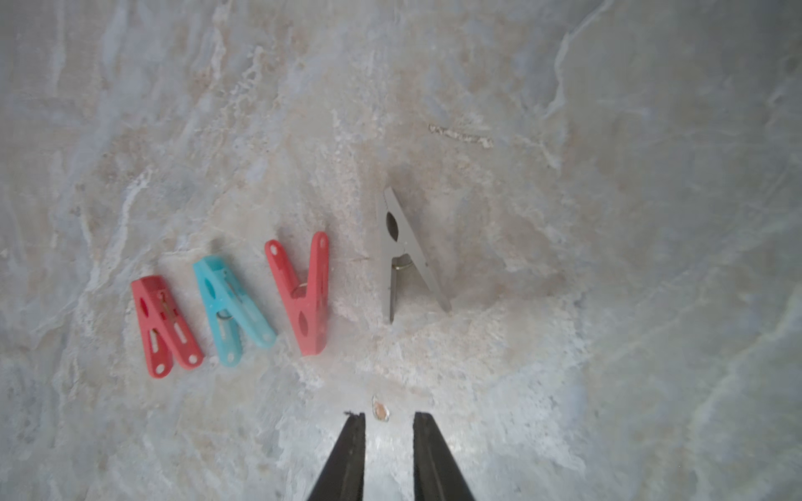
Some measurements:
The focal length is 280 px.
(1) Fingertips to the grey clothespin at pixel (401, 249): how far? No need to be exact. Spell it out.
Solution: six centimetres
